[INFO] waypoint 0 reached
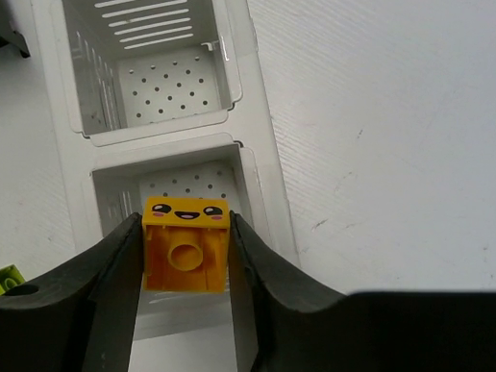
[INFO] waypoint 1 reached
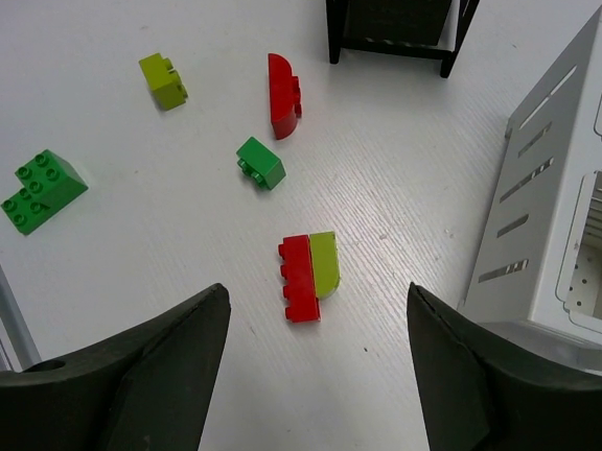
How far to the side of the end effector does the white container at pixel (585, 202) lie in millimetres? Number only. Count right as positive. +133
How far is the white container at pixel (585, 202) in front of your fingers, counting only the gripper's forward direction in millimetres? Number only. 67
